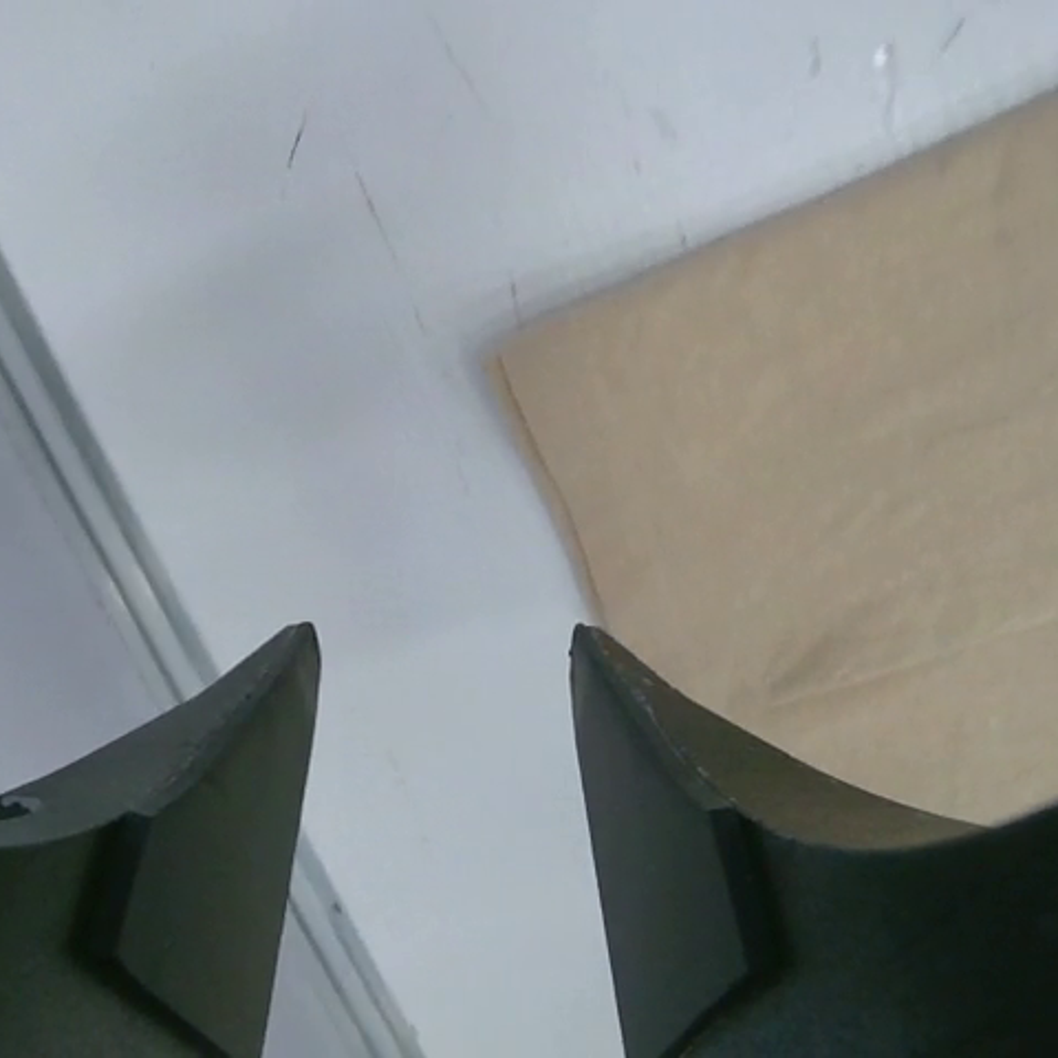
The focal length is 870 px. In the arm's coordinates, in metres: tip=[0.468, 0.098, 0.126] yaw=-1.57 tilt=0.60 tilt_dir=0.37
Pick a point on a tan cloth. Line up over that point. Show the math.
Tan cloth: at (845, 446)
Going straight down, the gripper lands at: (538, 483)
Error right in the image: about 0.081 m
Error up in the image: about 0.015 m
Image right, in the arm's axes = (cos(yaw), sin(yaw)) = (cos(-1.57), sin(-1.57)) = (0.001, -1.000)
Image up, in the arm's axes = (-sin(yaw), cos(yaw)) = (1.000, 0.001)
Move = error right * image right + error up * image up = 0.081 * (0.001, -1.000) + 0.015 * (1.000, 0.001) = (0.015, -0.081) m
Goal = tip + move = (0.468, 0.098) + (0.015, -0.081) = (0.483, 0.017) m
Distance to move = sqrt(0.015^2 + (-0.081)^2) = 0.082 m
Lined up to begin with (within 0.02 m)? 0.082 >= 0.02, so no
